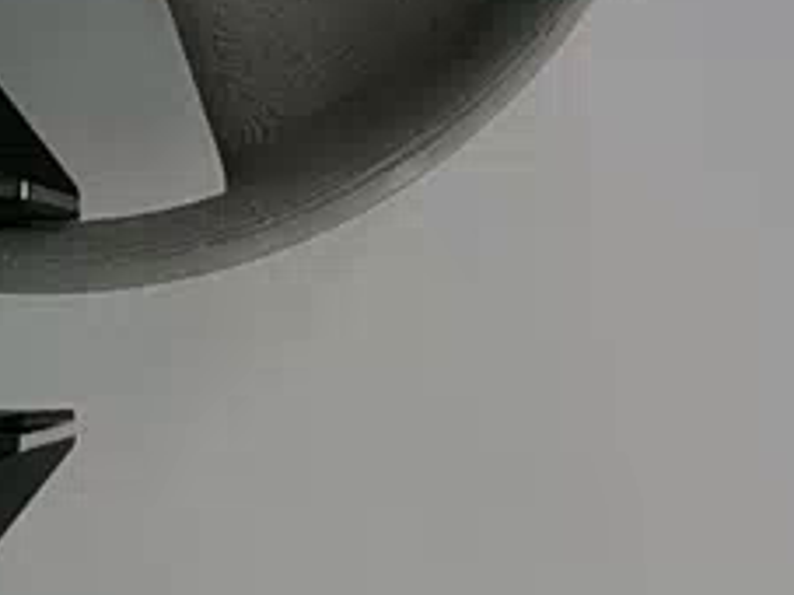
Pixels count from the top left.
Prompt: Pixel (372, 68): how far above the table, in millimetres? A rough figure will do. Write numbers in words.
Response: ninety-four millimetres

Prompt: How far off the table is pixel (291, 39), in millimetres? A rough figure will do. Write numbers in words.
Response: ninety-two millimetres

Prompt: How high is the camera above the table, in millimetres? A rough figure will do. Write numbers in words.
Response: two hundred fifty-six millimetres

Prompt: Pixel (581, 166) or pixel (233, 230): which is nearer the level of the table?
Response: pixel (581, 166)

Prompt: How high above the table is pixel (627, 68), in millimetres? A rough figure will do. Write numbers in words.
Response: zero millimetres

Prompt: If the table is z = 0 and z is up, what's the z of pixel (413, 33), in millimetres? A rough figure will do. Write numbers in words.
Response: ninety-four millimetres

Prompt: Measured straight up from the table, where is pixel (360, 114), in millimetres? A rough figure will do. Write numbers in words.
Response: ninety-seven millimetres

